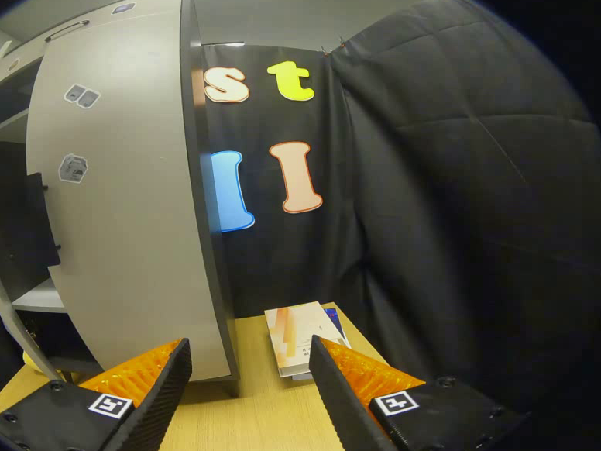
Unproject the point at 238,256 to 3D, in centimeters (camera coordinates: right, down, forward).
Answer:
(-22.3, 12.6, 85.9)

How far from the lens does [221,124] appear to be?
0.814 metres

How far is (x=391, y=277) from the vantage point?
34.95 inches

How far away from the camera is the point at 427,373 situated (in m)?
0.707

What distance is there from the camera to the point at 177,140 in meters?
0.288

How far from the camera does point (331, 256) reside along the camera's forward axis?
3.425 feet

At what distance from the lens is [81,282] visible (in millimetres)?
252

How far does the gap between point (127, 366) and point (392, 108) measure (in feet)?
3.238

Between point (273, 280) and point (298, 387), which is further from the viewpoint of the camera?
point (273, 280)

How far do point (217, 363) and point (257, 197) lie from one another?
25.83 inches

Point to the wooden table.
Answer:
(247, 449)

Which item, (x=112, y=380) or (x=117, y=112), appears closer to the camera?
(x=112, y=380)

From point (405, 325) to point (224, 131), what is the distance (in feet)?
3.622

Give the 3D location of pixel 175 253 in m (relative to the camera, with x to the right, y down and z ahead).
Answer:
(-0.177, 0.045, 0.316)

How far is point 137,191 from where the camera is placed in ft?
0.901

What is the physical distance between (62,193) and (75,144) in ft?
0.269

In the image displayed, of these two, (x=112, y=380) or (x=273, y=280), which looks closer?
(x=112, y=380)

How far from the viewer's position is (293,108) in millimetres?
956
